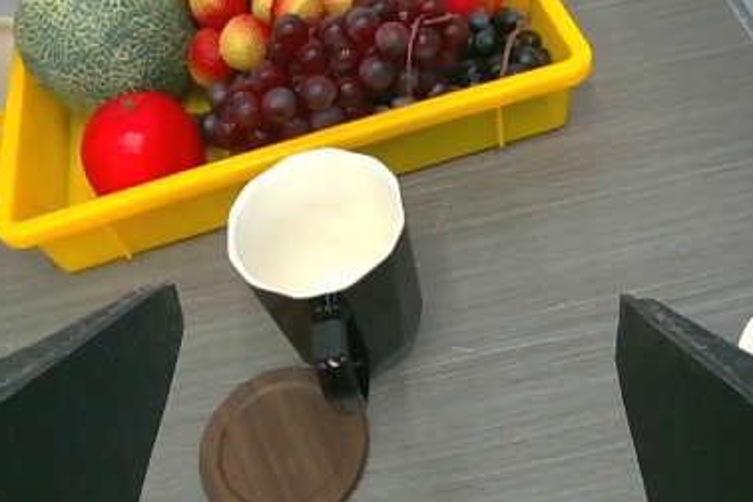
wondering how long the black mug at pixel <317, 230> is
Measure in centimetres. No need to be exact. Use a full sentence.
The object referred to as the black mug at pixel <317, 230> is roughly 12 centimetres long.
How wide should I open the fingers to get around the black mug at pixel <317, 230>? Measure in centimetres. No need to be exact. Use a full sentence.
The real width of the black mug at pixel <317, 230> is roughly 7 centimetres.
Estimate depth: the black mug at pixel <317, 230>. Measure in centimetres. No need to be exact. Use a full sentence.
The black mug at pixel <317, 230> lies at roughly 38 centimetres from the camera.
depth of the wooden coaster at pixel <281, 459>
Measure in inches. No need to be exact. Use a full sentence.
Measured from the camera, the wooden coaster at pixel <281, 459> is 16 inches away.
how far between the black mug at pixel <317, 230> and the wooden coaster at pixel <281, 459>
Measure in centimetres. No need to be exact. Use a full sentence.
The segment joining the black mug at pixel <317, 230> and the wooden coaster at pixel <281, 459> has a length of 12 centimetres.
